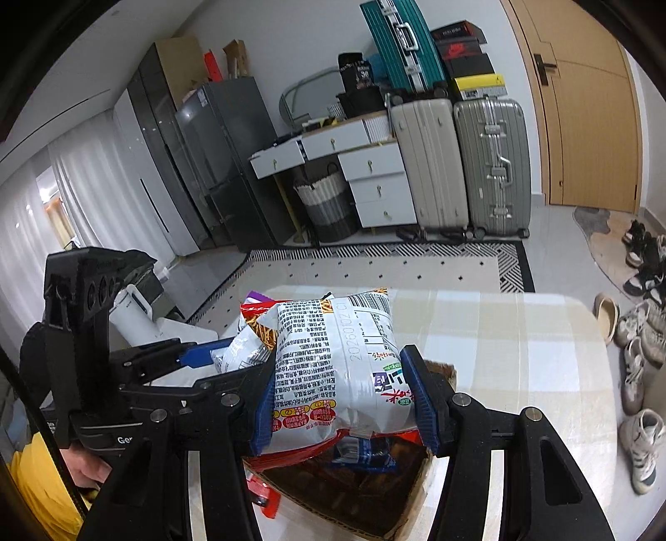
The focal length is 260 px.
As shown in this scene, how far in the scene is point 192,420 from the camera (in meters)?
0.064

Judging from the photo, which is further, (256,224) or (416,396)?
(256,224)

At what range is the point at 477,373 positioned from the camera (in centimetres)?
30.5

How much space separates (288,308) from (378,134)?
4.868 ft

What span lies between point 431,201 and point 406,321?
1.213 m

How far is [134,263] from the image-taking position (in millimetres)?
1459

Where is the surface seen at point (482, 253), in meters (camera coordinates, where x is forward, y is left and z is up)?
(1.320, -0.795, 0.205)

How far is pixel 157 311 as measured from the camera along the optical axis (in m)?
1.594

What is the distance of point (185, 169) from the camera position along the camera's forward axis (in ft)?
6.789

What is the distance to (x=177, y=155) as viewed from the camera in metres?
1.989

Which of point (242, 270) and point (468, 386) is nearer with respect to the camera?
point (468, 386)

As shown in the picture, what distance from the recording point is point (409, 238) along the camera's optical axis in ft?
5.385

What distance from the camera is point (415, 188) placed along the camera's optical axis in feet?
4.586

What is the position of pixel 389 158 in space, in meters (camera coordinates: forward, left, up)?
(1.335, -0.259, 0.757)

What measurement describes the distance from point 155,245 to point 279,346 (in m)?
3.996

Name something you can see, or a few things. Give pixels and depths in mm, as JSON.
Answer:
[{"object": "noodle-snack bag", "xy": [333, 362], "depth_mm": 100}]

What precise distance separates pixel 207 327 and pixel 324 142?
147.8cm

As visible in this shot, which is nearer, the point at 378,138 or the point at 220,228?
the point at 378,138
